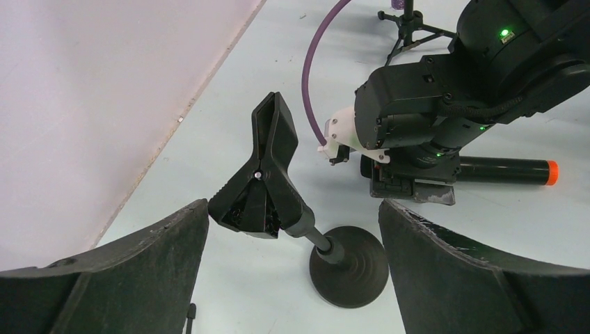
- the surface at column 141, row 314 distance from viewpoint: 8.4 centimeters
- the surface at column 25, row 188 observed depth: 47.5 centimeters
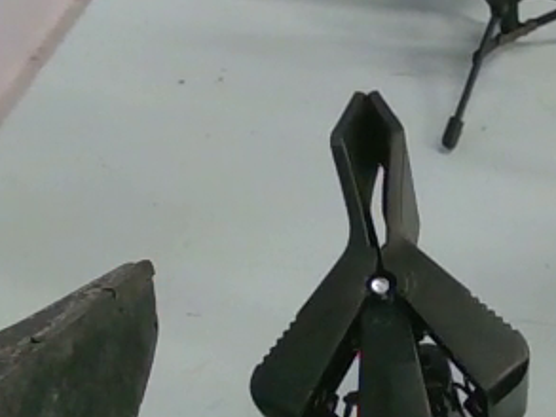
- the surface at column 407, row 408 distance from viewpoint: 15.0 centimeters
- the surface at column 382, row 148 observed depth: 17.8 centimeters
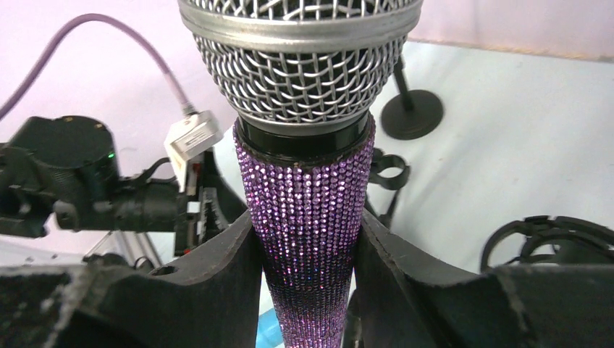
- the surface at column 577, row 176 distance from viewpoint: 38.2 centimeters
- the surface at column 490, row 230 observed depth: 39.1 centimeters
